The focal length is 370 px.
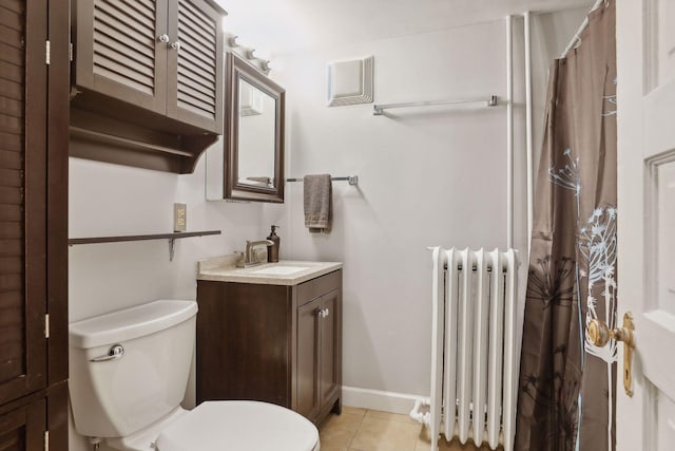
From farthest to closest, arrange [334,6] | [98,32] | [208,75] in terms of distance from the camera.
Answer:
[334,6] > [208,75] > [98,32]

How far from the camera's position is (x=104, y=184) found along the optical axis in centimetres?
134

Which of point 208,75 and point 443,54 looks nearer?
point 208,75

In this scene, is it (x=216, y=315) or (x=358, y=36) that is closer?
(x=216, y=315)

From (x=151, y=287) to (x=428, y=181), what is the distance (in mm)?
1585

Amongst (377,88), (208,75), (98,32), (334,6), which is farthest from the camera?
(377,88)

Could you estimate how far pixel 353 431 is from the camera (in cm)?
209

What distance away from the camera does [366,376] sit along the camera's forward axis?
236 centimetres

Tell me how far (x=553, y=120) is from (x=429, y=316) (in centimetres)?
124

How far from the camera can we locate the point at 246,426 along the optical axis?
1.26 m

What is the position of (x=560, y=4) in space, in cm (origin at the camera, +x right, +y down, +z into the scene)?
(118, -117, 198)

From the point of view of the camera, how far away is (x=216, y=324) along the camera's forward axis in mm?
1749

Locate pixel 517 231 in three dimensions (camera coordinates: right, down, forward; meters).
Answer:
(1.01, 0.04, 2.10)

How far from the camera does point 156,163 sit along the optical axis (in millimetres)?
1562

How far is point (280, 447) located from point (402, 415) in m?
1.34

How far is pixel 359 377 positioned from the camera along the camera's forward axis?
2373 millimetres

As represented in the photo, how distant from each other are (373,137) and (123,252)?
5.05ft

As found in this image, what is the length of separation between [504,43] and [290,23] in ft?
4.04

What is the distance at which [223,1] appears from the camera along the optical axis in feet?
6.36

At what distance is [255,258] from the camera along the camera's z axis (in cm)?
220

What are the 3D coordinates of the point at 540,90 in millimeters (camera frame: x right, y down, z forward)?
(1119, -744, 2061)

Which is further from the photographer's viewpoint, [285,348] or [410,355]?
[410,355]

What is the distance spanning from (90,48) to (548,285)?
1879mm
